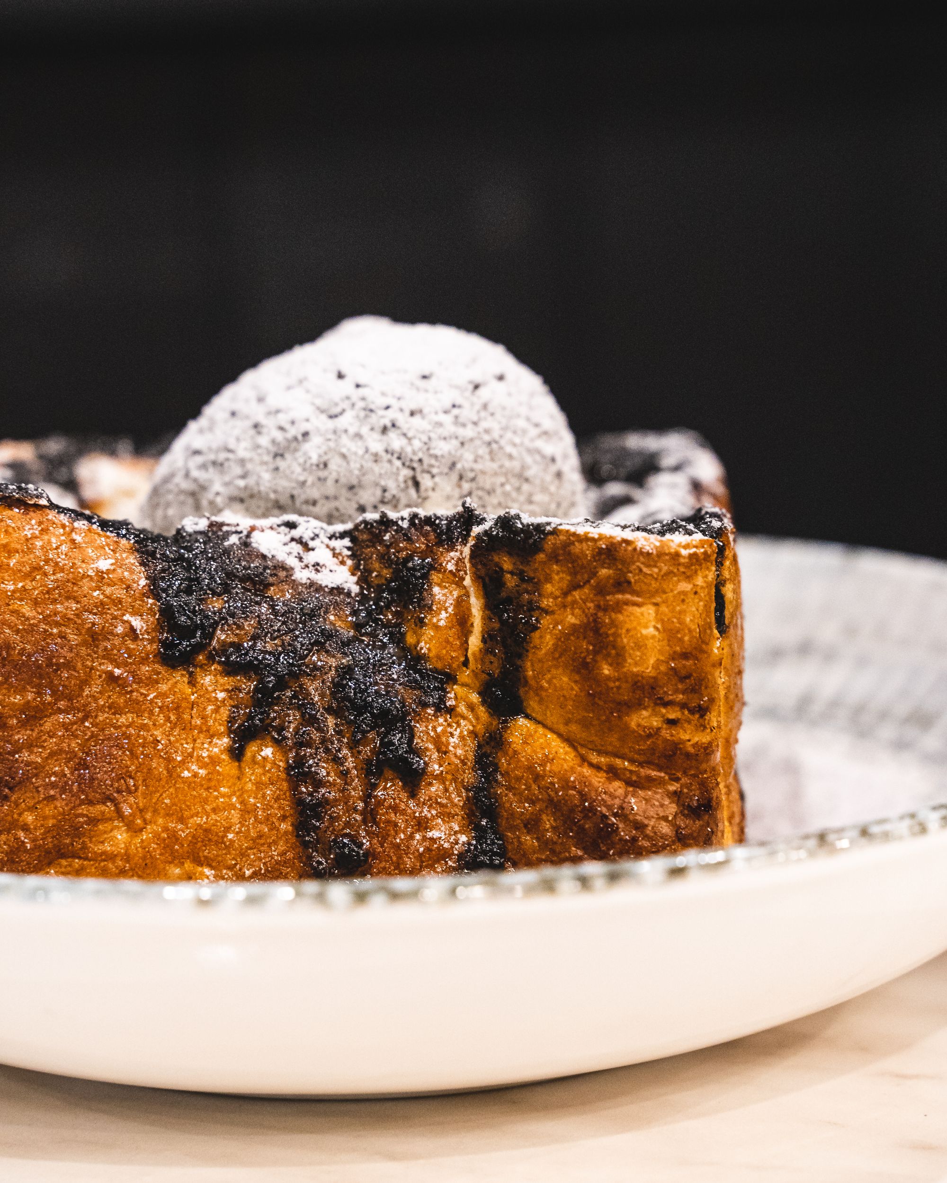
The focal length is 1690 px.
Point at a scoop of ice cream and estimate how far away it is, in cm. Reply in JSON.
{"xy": [373, 433], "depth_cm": 23.4}
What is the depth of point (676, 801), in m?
0.20
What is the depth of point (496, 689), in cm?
20.1
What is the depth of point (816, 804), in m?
0.28
